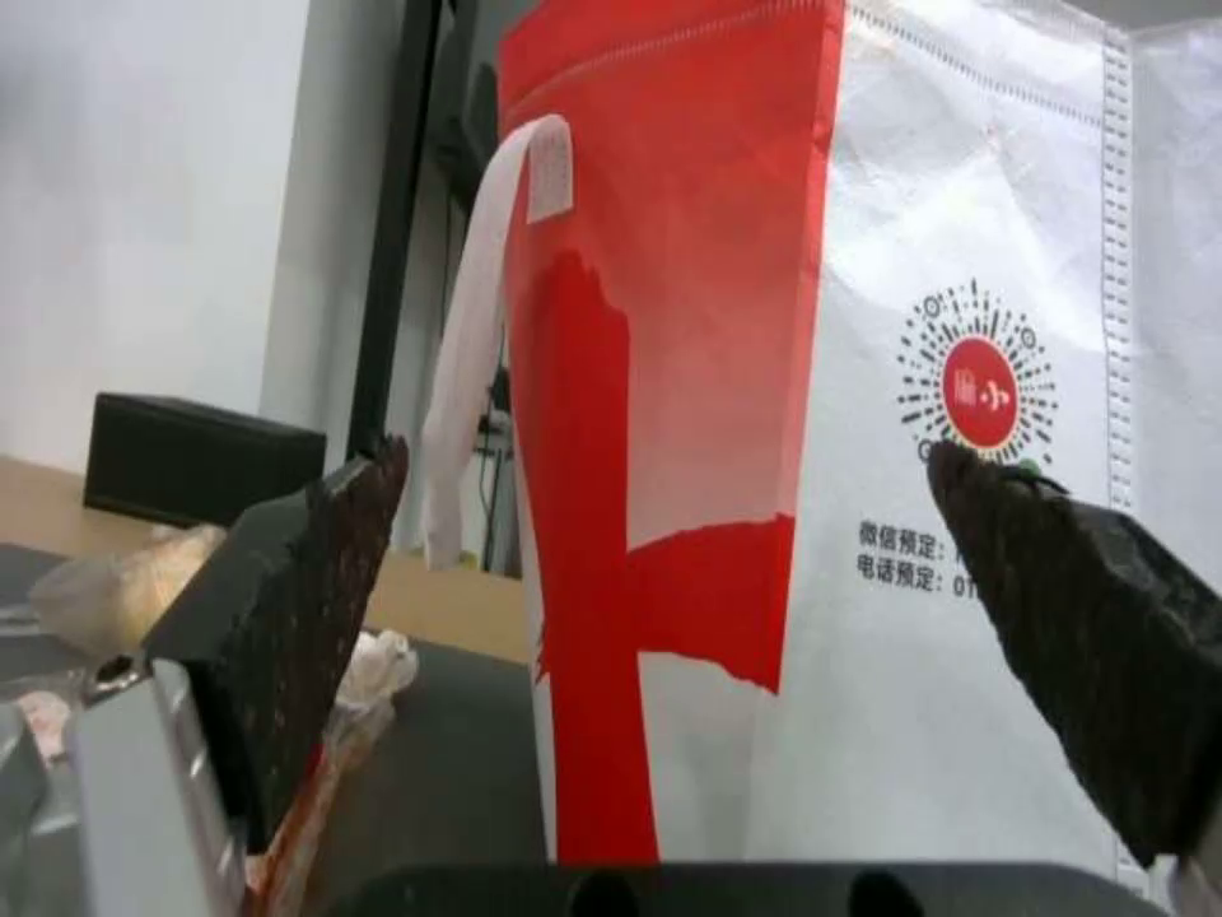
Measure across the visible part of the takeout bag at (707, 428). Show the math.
Physical size ≈ 21.4 cm
Edge pixels: (427, 421), (1133, 440)
Size in the image = √((1133 - 427)² + (440 - 421)²) = 706 px
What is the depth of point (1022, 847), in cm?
15.2
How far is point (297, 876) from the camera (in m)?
0.263
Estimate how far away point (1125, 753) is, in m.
0.081
